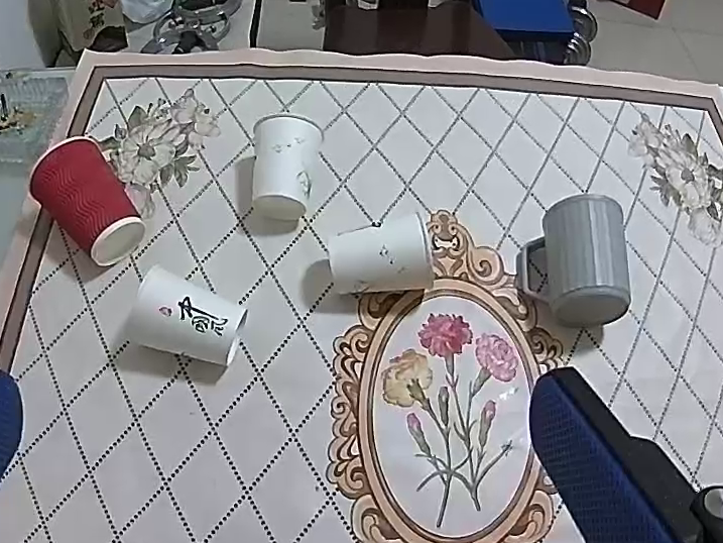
If the grey mug is dragged toward the plain white paper cup at <179, 318>, which side of the grey mug trails, left or right?
[a] left
[b] right
b
After a left-right flip of the image, is the grey mug to the left or right of the plain white paper cup at <179, 318>?
[a] right
[b] left
b
If y grows downward from the top of the photo, does the plain white paper cup at <179, 318> have a smaller y than the red ribbed paper cup at <74, 186>?
[a] yes
[b] no
b
Reading the picture as a north-up map, is the plain white paper cup at <179, 318> further north than the red ribbed paper cup at <74, 186>?
[a] no
[b] yes
a
Where would you grab the white diamond-patterned cloth at <168, 501>, its left or right side, to pull it out toward the nearest side edge of the image?
[a] right
[b] left
b
